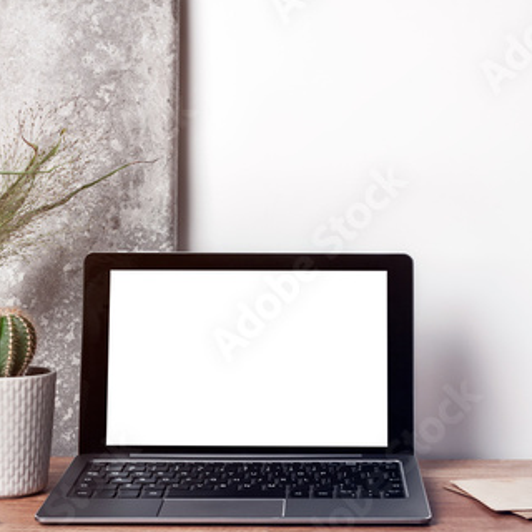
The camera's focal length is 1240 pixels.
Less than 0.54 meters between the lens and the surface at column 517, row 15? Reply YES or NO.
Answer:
NO
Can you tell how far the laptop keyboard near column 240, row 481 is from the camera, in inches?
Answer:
39.5 inches
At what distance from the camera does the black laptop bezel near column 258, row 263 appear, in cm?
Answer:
109.0 centimeters
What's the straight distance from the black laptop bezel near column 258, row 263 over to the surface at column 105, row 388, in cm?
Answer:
17.2 centimeters
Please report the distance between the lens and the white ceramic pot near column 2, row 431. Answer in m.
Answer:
1.002 meters
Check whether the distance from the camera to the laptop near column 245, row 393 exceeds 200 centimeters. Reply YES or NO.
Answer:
NO
